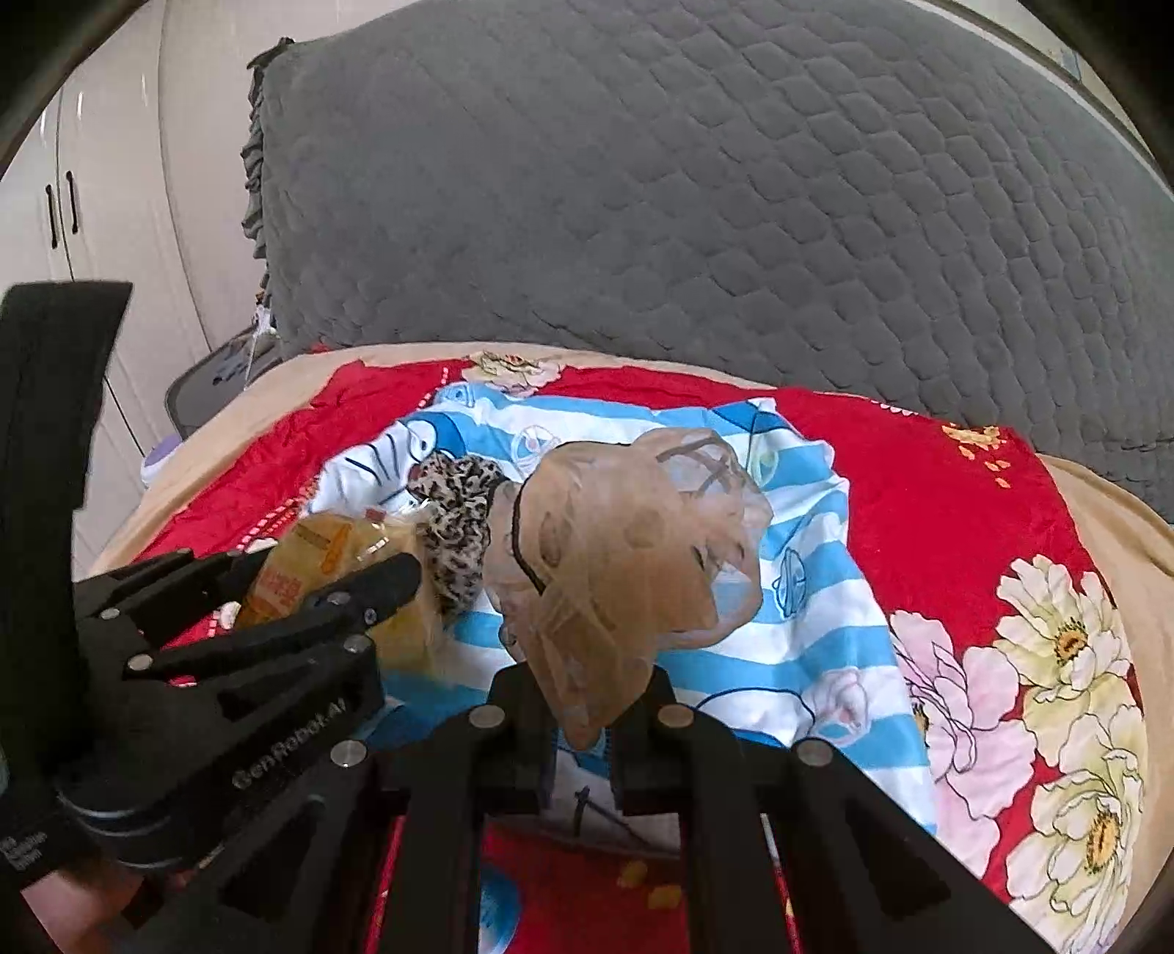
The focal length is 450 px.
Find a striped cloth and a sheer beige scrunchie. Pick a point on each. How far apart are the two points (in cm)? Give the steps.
Striped cloth: at (813, 664), depth ≈ 18.0 cm
Sheer beige scrunchie: at (625, 551), depth ≈ 8.6 cm
Gap across the image ≈ 11.6 cm
Depth gap = 18.0 - 8.6 = 9.4 cm
Distance = sqrt(gap across the image^2 + depth gap^2) = sqrt(11.6^2 + 9.4^2) = 14.9 cm
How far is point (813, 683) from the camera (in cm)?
17.4
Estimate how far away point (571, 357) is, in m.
0.480
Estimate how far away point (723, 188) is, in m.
0.361
